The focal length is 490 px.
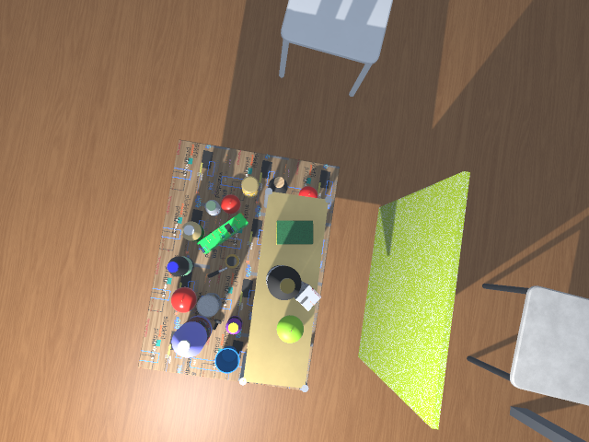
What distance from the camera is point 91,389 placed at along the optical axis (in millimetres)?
2353

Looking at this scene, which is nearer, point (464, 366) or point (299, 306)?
point (299, 306)

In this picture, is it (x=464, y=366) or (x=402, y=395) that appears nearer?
(x=402, y=395)

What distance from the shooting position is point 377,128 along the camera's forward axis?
8.403ft

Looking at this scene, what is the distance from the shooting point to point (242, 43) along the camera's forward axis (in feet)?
8.34

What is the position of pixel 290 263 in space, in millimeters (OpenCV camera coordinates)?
(-11, 112, 1272)

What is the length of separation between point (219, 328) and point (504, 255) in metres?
1.68

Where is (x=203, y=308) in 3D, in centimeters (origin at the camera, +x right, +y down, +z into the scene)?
(-27.1, 26.3, 145.7)

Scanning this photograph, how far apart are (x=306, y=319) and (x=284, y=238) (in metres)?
0.22

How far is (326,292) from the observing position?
8.117 ft

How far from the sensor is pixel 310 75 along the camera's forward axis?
2556mm

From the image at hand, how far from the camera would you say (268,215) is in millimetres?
1278

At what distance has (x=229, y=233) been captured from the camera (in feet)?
4.96

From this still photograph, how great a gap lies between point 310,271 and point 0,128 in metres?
1.98

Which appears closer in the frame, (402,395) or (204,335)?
(204,335)

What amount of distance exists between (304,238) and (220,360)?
1.788 feet

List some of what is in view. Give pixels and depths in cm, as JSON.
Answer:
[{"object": "box", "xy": [223, 233], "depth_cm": 151.2}, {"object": "bottle", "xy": [191, 336], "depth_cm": 130.4}, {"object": "can", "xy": [249, 187], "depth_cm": 148.3}, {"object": "sponge", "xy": [294, 232], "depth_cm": 124.9}]

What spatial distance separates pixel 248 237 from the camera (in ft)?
5.26
